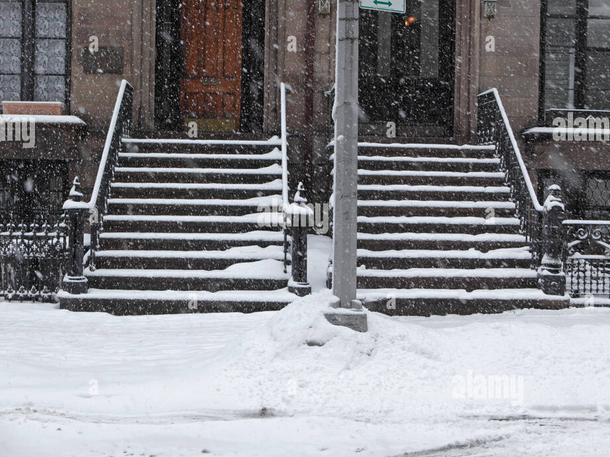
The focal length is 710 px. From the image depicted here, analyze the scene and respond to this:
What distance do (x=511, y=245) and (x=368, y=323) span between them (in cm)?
487

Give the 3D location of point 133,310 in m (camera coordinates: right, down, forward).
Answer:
(-2.35, 1.13, 9.72)

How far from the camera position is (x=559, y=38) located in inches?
566

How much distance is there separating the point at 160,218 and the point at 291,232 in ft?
7.11

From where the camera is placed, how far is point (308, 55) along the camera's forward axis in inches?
539

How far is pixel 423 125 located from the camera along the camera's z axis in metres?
14.8

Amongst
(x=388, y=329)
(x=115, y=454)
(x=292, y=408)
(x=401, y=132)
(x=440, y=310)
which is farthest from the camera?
(x=401, y=132)

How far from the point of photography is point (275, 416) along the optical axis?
545 cm

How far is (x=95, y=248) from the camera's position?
10529mm

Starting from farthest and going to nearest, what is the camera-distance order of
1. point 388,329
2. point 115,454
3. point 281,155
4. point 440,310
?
point 281,155 → point 440,310 → point 388,329 → point 115,454

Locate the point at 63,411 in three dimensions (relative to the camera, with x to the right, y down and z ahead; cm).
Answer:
(-187, 141, 542)

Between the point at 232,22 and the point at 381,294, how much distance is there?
23.1 feet

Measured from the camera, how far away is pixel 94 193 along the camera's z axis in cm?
1057

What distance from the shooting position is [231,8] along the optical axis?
47.0ft

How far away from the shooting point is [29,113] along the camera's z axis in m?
13.0

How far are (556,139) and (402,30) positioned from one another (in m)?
3.88

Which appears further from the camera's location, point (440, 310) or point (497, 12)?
point (497, 12)

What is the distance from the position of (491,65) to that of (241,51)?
16.2ft

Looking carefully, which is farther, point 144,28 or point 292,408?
point 144,28

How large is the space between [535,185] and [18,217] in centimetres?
984

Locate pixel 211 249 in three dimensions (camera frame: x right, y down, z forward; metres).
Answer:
(-1.43, 0.32, 10.79)

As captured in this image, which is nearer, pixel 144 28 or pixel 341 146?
pixel 341 146

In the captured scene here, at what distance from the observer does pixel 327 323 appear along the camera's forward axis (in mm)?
6831
